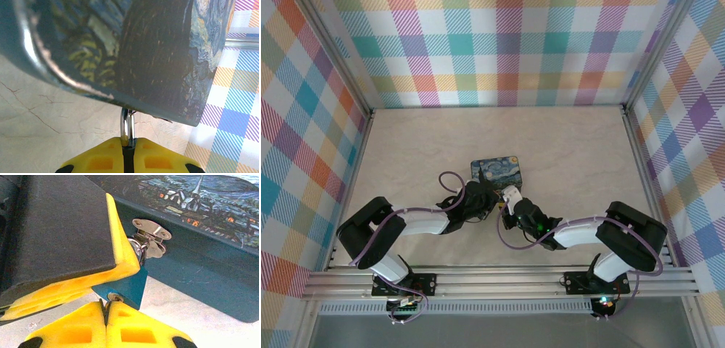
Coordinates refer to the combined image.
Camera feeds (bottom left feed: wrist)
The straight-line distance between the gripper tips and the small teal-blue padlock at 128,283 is 17 millimeters.
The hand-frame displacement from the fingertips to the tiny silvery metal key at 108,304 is 1 millimeter right, 8 millimeters up and 1 millimeter back.
